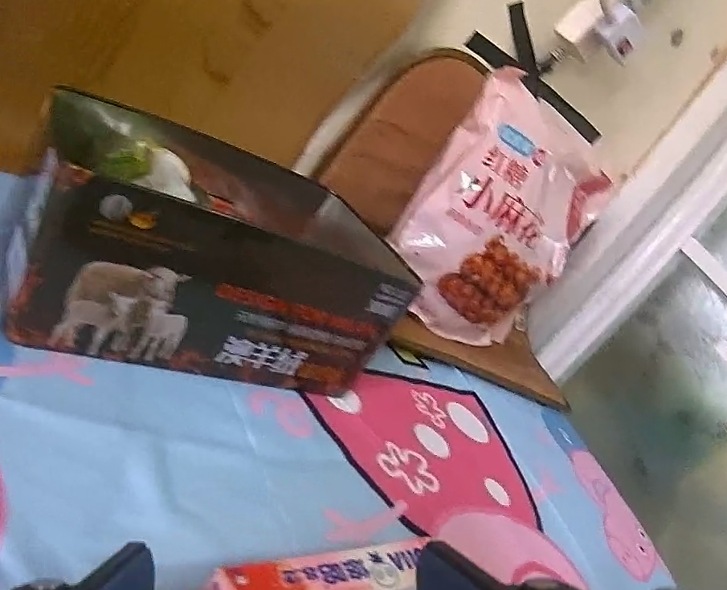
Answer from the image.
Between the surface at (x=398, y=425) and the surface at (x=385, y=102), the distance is 276 millimetres.
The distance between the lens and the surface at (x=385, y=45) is 451 millimetres.
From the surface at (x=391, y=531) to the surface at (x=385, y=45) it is 361 millimetres.
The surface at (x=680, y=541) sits 585 millimetres from the camera.
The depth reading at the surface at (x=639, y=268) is 686 millimetres.
